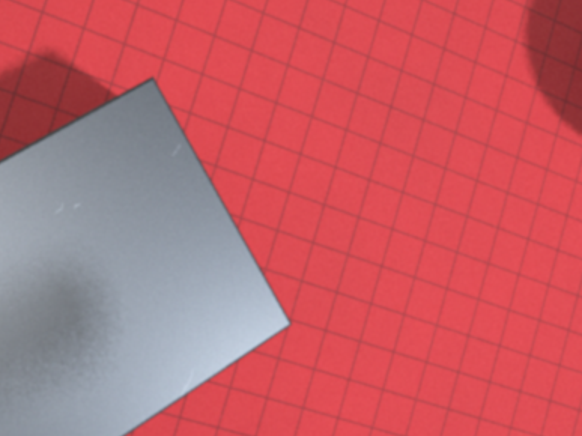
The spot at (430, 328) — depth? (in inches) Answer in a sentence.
The spot at (430, 328) is at a depth of 11.9 inches.
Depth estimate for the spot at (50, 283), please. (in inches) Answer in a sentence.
The camera's distance to the spot at (50, 283) comes out to 8.8 inches.
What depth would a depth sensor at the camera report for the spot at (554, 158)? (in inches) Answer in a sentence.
Seen from the camera, the spot at (554, 158) lies at a depth of 12.5 inches.
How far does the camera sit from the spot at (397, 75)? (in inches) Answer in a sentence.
The spot at (397, 75) appears at a camera distance of 11.8 inches.
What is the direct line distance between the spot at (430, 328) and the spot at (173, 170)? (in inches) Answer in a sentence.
Taking depth into account, the spot at (430, 328) and the spot at (173, 170) are 4.1 inches apart.
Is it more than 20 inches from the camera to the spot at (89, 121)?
no
